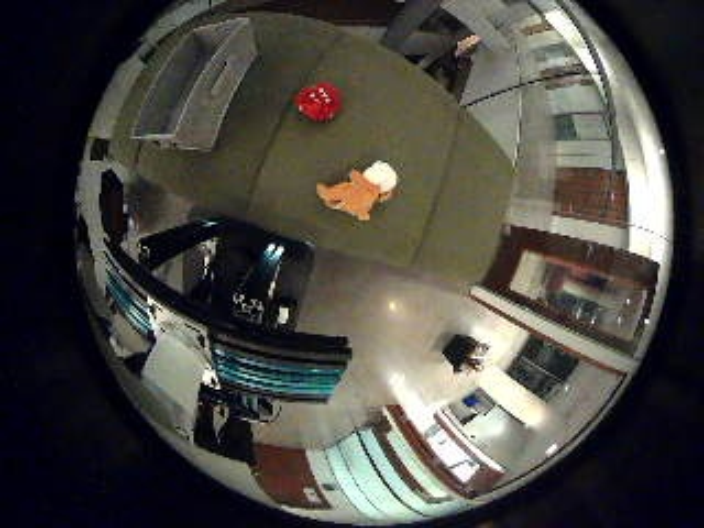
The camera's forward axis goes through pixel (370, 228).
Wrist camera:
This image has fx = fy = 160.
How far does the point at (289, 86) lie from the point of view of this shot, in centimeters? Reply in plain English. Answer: The depth of the point at (289, 86) is 35.4 cm.
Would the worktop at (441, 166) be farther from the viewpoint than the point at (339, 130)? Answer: yes
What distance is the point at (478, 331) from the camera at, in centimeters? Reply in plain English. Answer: From where the picture was taken, the point at (478, 331) is about 172.6 cm away.
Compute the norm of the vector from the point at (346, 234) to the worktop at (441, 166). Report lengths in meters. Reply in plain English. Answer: distance from the point at (346, 234) to the worktop at (441, 166) is roughly 0.424 m
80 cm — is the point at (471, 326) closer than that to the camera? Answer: no
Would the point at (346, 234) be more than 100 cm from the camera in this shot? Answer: no
